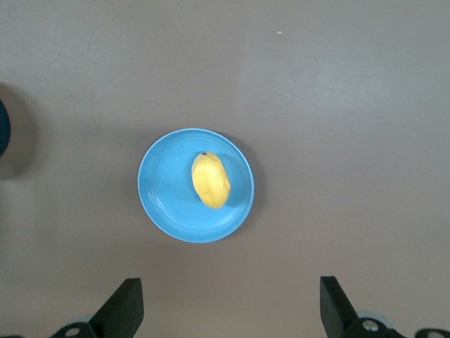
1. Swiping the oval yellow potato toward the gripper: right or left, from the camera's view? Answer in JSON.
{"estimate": "right"}
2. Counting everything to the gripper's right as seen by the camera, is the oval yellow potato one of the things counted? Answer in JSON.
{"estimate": "no"}
